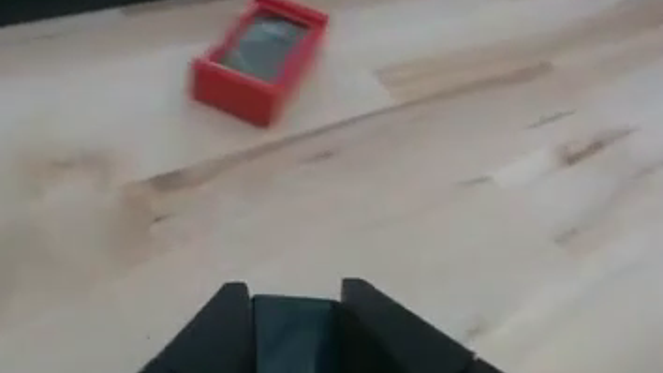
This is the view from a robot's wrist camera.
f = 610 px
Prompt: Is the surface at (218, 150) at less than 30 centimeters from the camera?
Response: yes

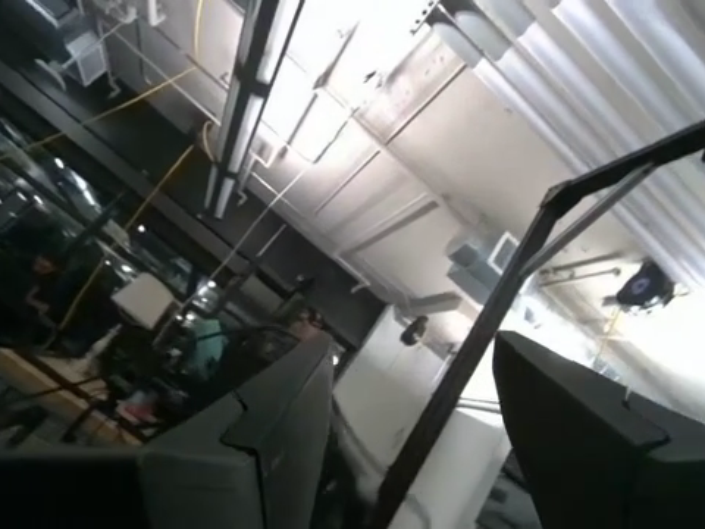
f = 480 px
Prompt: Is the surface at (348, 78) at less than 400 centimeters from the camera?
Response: yes

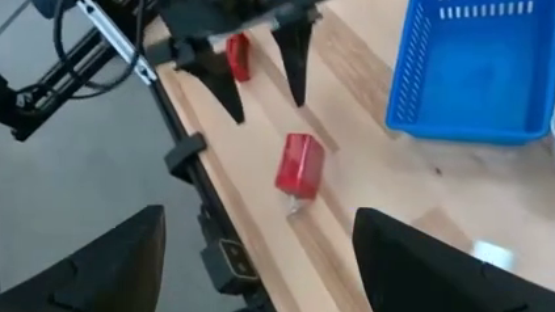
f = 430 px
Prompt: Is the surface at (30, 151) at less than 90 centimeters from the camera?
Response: no

